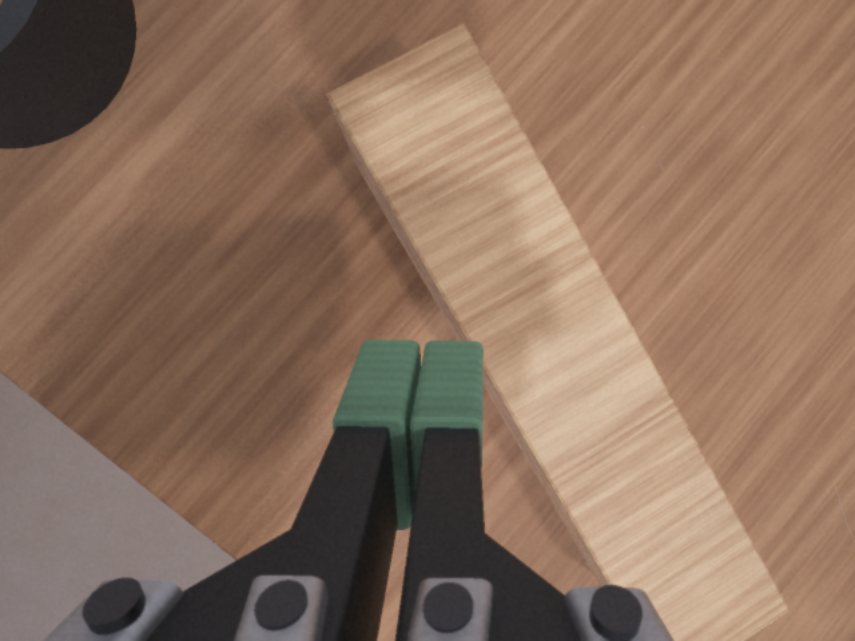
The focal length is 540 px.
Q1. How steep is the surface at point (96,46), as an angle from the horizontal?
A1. 90 deg

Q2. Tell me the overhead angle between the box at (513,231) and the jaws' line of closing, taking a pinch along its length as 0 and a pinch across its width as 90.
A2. 59 deg

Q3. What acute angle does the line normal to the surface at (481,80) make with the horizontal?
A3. 90 deg

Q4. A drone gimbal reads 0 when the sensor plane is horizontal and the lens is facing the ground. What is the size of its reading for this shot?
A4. 1 deg

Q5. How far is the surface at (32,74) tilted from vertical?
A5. 0 deg

